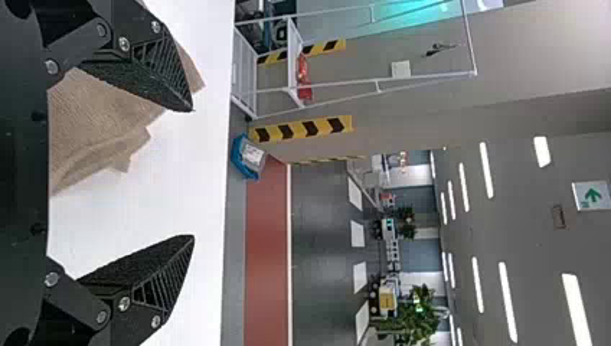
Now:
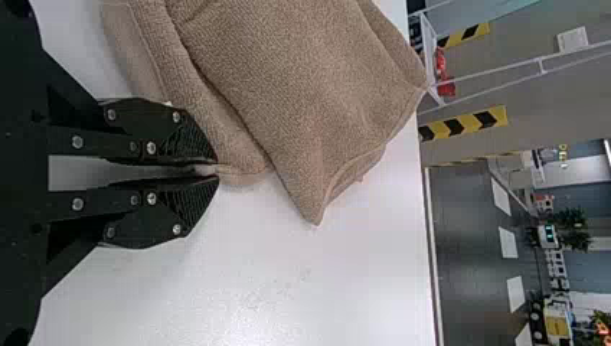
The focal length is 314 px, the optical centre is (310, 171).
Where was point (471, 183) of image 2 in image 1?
[331, 181]
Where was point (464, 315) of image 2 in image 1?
[313, 298]
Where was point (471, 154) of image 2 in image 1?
[325, 155]
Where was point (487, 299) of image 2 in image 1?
[335, 282]
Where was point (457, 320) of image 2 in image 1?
[306, 304]
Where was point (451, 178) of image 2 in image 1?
[313, 175]
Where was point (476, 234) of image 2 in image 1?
[330, 226]
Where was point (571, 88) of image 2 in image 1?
[397, 108]
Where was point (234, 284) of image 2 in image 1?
out of view
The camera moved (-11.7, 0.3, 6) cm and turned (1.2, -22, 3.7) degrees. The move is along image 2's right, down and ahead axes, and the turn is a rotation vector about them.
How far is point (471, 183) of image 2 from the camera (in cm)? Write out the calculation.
Match in image 1: (331, 181)
Lens distortion: small
Corrected for the turn = (331, 181) rotated by (-1.2, 22, -3.7) degrees = (463, 183)
Parallax in x = 463 - 471 = -8 px, too small to triangulate
Estimated depth ~ 406.3 cm
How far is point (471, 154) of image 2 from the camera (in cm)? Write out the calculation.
Match in image 1: (325, 155)
Lens distortion: small
Corrected for the turn = (325, 155) rotated by (-1.2, 22, -3.7) degrees = (453, 155)
Parallax in x = 453 - 471 = -18 px
Pixels from centre = 453 - 310 = 143 px
Depth = (focal length * move right - pixels from centre * move ahead) / parallax = (314 * (-11.7) - 143 * 6) / (-18) = (-3673.8 - 858) / (-18) = -4531.8 / (-18) = 251.8 cm
